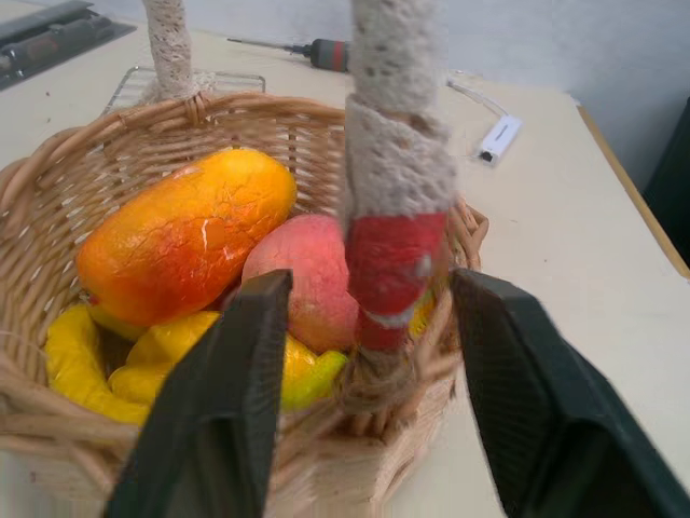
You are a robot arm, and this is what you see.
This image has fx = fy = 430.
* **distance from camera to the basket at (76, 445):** 0.104 m
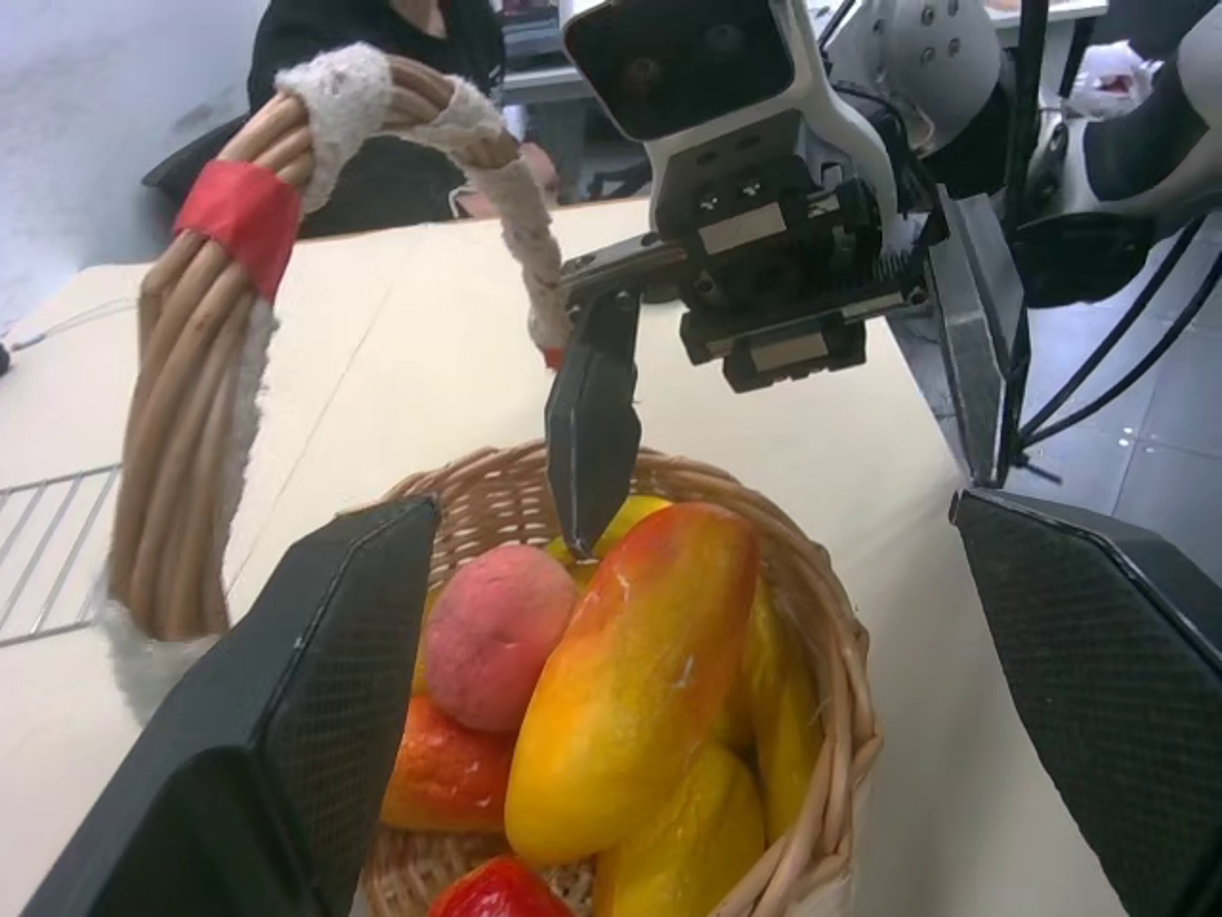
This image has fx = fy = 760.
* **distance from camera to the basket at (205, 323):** 0.125 m
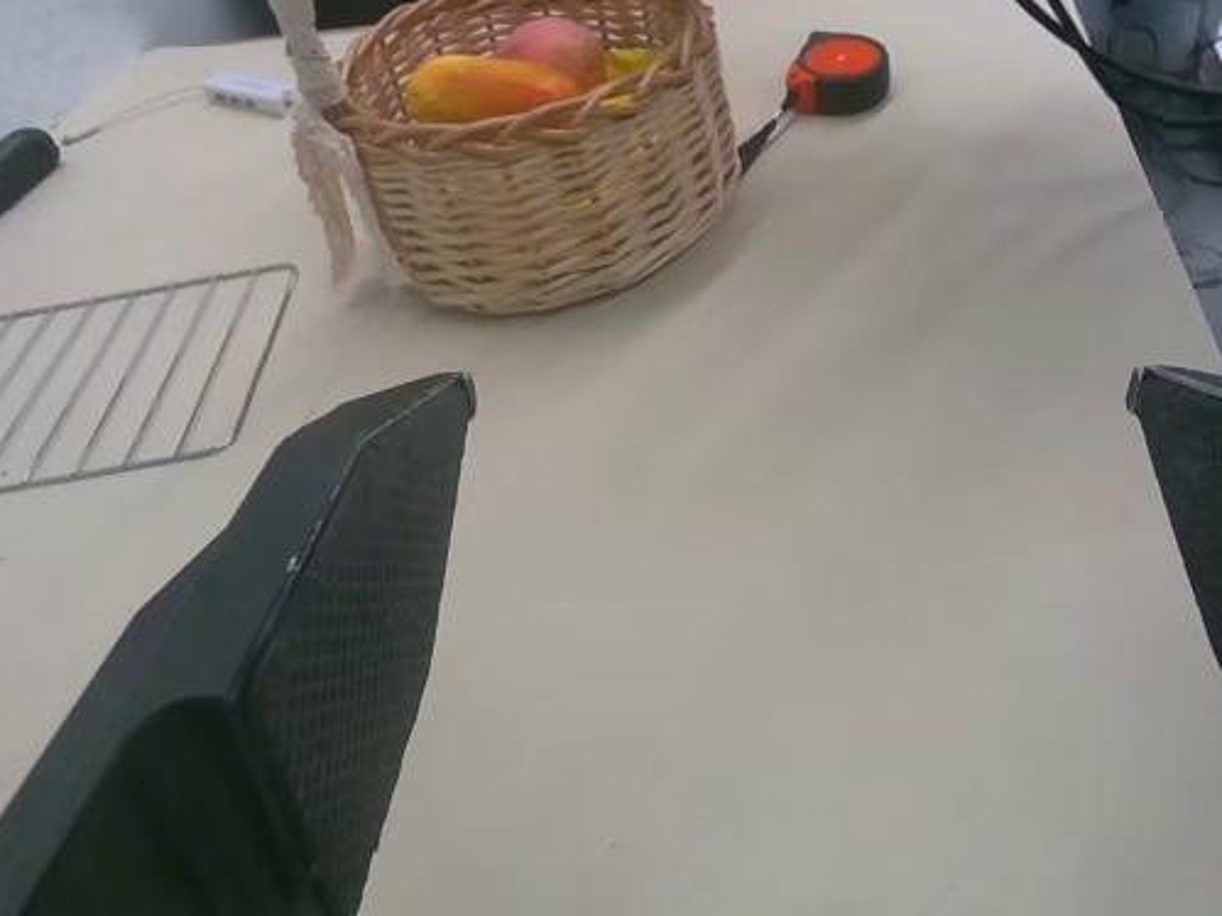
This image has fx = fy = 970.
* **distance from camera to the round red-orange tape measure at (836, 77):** 0.581 m
